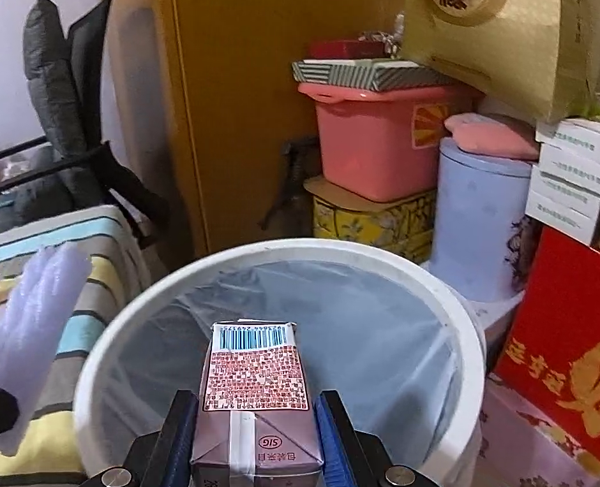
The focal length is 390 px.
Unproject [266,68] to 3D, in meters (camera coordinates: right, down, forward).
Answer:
(-0.052, -0.323, 0.669)

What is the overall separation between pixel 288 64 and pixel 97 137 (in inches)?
14.41

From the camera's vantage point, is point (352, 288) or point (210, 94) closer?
point (352, 288)

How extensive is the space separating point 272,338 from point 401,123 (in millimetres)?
561

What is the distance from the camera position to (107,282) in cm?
33.2

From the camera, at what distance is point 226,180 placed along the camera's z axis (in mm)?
721

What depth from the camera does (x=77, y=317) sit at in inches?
10.59

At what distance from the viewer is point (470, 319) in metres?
0.21

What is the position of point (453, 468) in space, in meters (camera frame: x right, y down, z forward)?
(0.068, 0.091, 0.136)

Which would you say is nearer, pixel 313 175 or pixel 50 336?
pixel 50 336

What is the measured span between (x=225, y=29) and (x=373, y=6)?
34.0 cm

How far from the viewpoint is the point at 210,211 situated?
0.73 m

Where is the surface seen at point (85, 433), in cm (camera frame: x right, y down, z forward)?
(-11.2, 9.8, 16.7)

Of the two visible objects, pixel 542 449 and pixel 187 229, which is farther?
pixel 187 229

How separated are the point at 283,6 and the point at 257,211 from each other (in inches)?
16.26

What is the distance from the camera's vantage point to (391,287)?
0.893ft

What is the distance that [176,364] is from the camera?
0.946 feet

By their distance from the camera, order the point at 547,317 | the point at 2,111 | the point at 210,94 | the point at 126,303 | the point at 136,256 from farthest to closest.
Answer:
the point at 2,111 > the point at 210,94 > the point at 547,317 > the point at 136,256 > the point at 126,303

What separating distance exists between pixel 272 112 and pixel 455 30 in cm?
37.3

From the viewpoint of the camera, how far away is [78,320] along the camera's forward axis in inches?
10.41

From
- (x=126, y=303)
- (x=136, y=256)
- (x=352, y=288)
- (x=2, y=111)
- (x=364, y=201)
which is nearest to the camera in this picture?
(x=352, y=288)

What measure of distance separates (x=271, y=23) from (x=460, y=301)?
2.015ft

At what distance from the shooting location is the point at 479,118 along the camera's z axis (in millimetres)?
589
